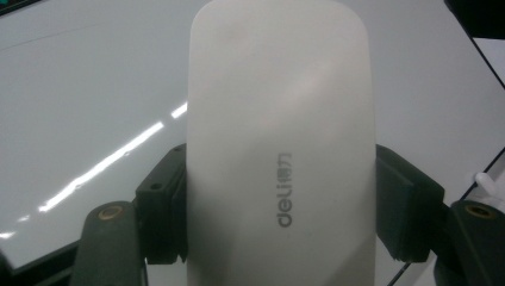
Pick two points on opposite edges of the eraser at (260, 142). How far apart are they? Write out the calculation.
Actual size ≈ 6.0 cm
Edge pixels: (187, 142), (374, 142)
Apparent size = 374 − 187 = 187 px
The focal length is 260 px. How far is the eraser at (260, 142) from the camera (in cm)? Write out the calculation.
Distance from the camera = focal length × actual size / apparent size = 260 × 6.0 / 187 = 8.3 cm
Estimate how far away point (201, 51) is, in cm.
8.4
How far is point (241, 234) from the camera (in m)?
0.080
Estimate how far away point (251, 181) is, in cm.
8.1
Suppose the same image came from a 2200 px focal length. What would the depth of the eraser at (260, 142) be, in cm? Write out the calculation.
Distance from the camera = focal length × actual size / apparent size = 2200 × 6.0 / 187 = 70.6 cm
